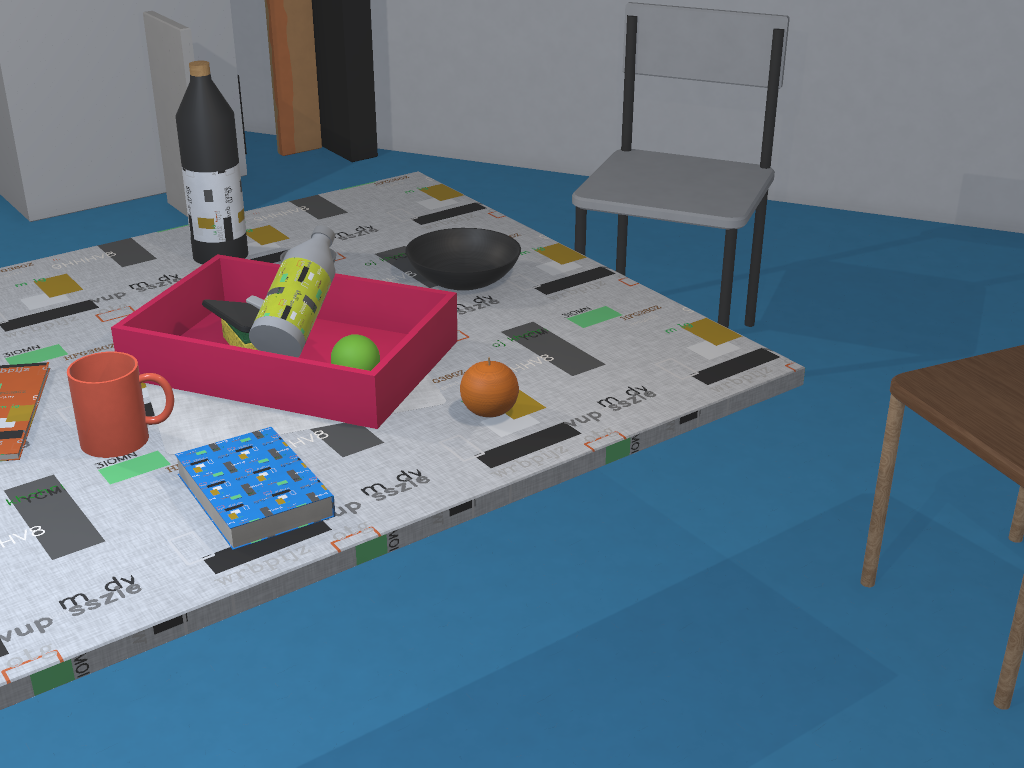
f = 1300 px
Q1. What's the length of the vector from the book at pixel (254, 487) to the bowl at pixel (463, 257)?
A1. 0.72 m

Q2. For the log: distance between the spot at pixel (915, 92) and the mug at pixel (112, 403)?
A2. 3.31 m

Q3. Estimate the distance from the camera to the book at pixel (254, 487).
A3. 1.44 m

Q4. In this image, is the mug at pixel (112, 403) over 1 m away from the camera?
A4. yes

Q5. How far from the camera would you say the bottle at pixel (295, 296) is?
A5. 1.65 m

